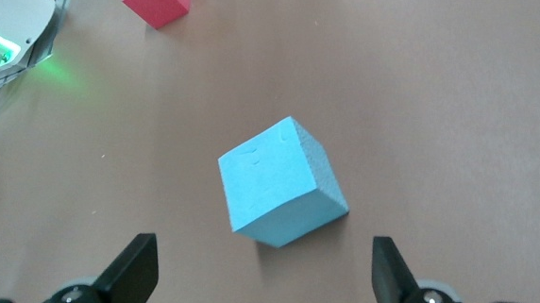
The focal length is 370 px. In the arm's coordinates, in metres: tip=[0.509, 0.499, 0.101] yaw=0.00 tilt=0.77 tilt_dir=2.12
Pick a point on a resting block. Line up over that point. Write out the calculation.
Resting block: pixel (282, 190)
Where the gripper would land: (347, 267)
Error right in the picture: about -0.018 m
Error up in the picture: about 0.041 m
Picture right, in the arm's axes = (cos(yaw), sin(yaw)) = (cos(0.00), sin(0.00)) = (1.000, 0.000)
Picture up, in the arm's axes = (-sin(yaw), cos(yaw)) = (0.000, 1.000)
Move = error right * picture right + error up * picture up = -0.018 * (1.000, 0.000) + 0.041 * (0.000, 1.000) = (-0.018, 0.041) m
Goal = tip + move = (0.509, 0.499) + (-0.018, 0.041) = (0.491, 0.540) m
Length of the move = sqrt((-0.018)^2 + 0.041^2) = 0.045 m
Already lined up (within 0.02 m)? 0.045 >= 0.02, so no
